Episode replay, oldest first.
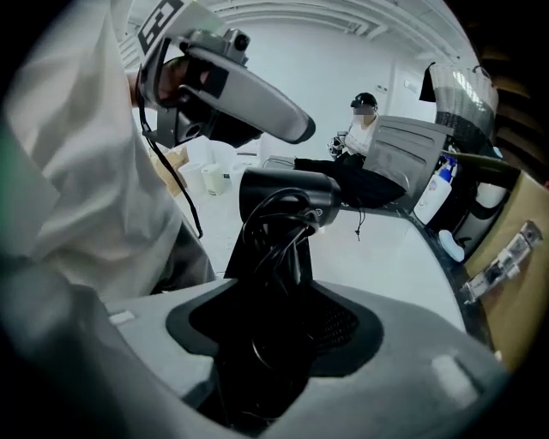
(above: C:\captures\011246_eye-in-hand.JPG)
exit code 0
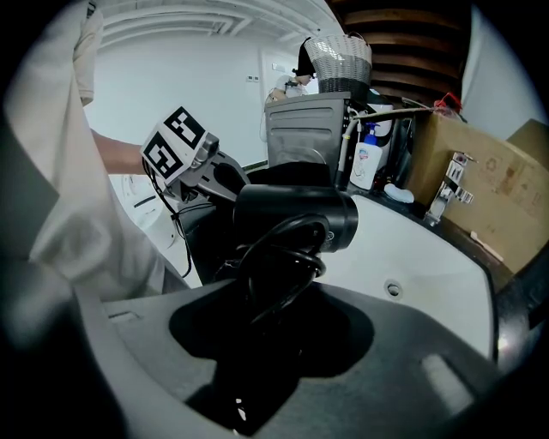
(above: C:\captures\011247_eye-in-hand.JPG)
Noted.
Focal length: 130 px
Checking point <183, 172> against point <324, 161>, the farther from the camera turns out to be point <324, 161>.
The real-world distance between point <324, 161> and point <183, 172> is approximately 0.60 m.
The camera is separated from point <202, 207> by 0.26 m.
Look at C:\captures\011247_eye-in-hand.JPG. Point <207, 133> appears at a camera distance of 0.16 m.
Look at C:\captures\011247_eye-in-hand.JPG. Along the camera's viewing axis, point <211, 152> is 0.18 m out.
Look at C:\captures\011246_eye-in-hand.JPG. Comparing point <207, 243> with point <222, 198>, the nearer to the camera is point <207, 243>.
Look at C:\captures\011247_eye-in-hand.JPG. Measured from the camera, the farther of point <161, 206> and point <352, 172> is point <161, 206>.
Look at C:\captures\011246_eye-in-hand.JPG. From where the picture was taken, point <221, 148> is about 1.80 m away.
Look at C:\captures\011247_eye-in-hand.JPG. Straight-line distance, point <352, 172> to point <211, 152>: 0.36 m.
